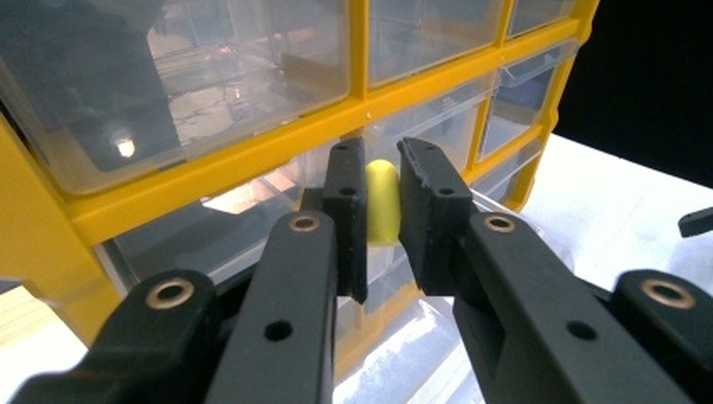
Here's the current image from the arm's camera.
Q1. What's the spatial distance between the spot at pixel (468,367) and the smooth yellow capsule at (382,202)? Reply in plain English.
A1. approx 24.0 centimetres

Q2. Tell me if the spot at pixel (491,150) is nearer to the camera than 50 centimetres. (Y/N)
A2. Y.

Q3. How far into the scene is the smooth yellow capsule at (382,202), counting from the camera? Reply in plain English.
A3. Estimated at 10.6 centimetres.

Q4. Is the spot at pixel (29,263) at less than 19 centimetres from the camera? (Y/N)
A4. Y.

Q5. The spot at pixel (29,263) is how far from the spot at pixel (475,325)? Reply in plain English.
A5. Roughly 12.2 centimetres in a straight line.

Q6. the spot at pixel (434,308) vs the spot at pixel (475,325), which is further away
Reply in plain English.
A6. That would be the spot at pixel (434,308).

